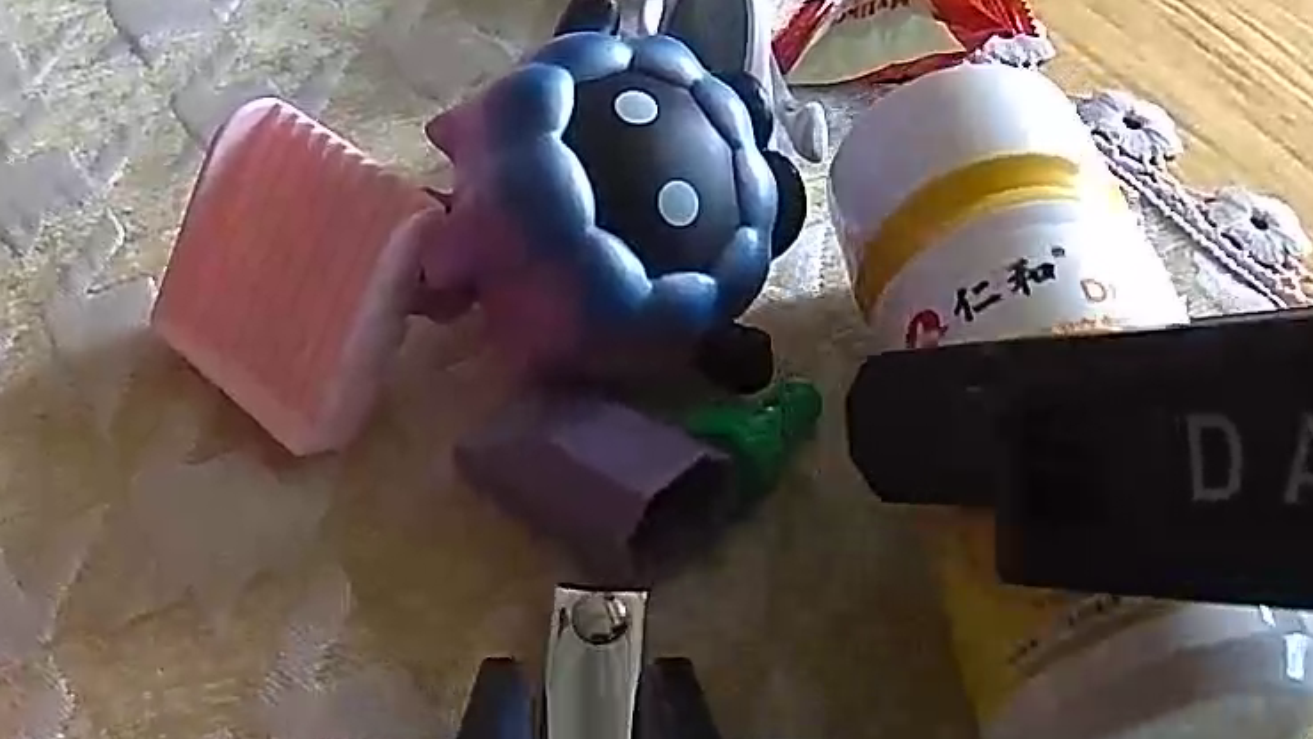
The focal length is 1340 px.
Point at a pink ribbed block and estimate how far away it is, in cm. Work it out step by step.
Position in the image: (295, 253)
Edges: (238, 406), (345, 140)
Apparent span = sqrt((345 - 238)**2 + (406 - 140)**2) = 287 px
Actual span ~ 4.3 cm
Distance = focal length * actual span / apparent span = 1340 * 4.3 / 287 = 20.1 cm
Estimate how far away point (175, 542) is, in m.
0.190
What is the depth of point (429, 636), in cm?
18.1
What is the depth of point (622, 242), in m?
0.179
